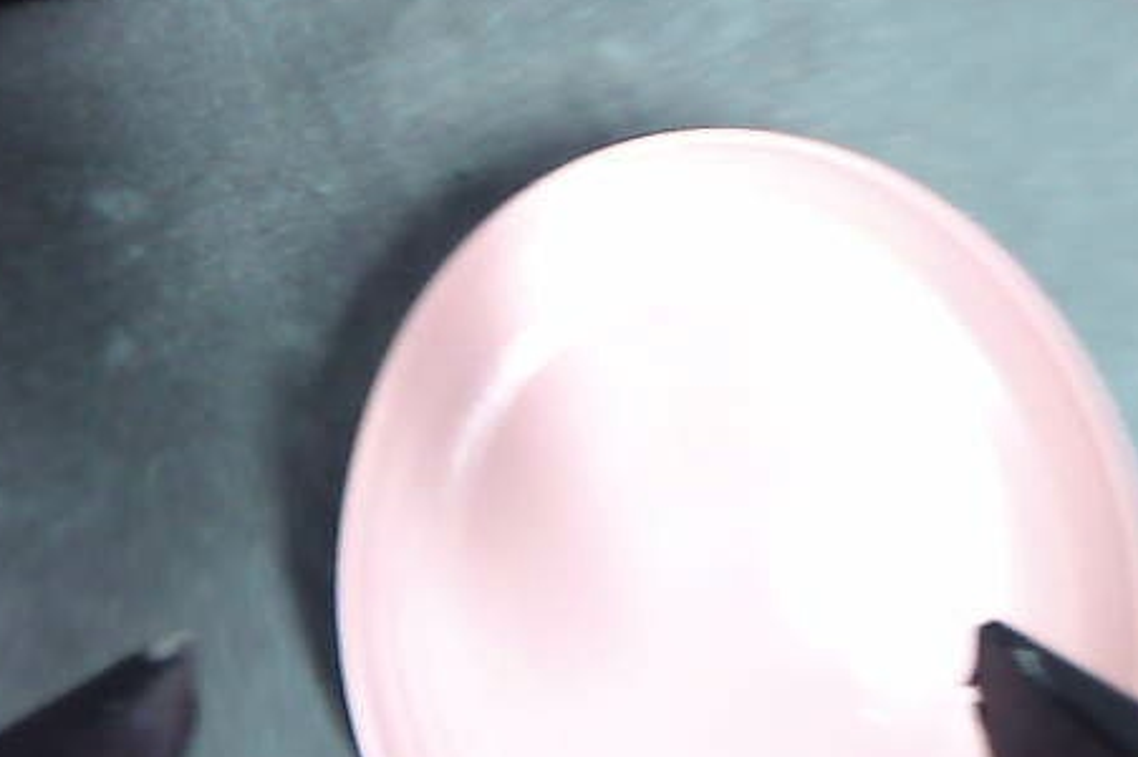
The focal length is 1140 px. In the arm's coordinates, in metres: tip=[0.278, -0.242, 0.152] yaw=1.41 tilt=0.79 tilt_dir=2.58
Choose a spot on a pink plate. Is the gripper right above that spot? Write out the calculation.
Pink plate: at (727, 425)
Going straight down, the gripper lands at: (398, 726)
Error right in the image ≈ 0.078 m
Error up in the image ≈ 0.070 m
Image right, in the arm's axes = (cos(yaw), sin(yaw)) = (cos(1.41), sin(1.41)) = (0.160, 0.987)
Image up, in the arm's axes = (-sin(yaw), cos(yaw)) = (-0.987, 0.160)
Move = error right · image right + error up · image up = 0.078 · (0.160, 0.987) + 0.070 · (-0.987, 0.160) = (-0.057, 0.088) m
New position = tip + move = (0.278, -0.242) + (-0.057, 0.088) = (0.221, -0.154) m
Length of the move = √((-0.057)² + 0.088²) = 0.105 m
Lined up (within 0.02 m)? 0.105 ≥ 0.02, so no
